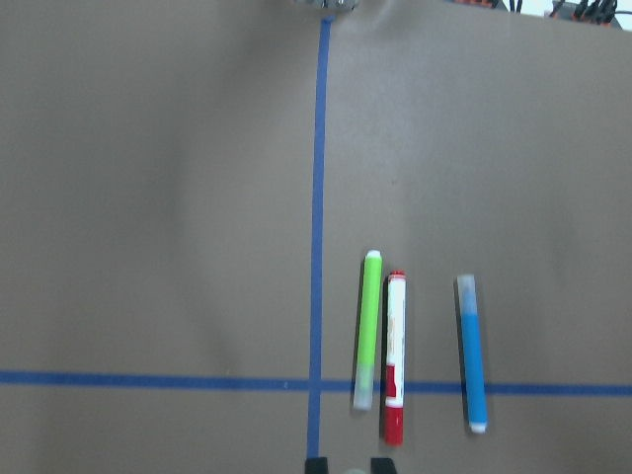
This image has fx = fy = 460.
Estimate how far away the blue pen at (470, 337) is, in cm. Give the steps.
Actual size ≈ 14.0 cm
Endpoints: (465, 274), (478, 433)
Size in the image = sqrt((478 - 465)^2 + (433 - 274)^2) = 160 px
Distance = focal length * actual size / size in the image = 460 * 14.0 / 160 = 40.2 cm
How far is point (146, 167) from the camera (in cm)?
41.8
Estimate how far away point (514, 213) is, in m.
0.46
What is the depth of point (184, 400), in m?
0.38
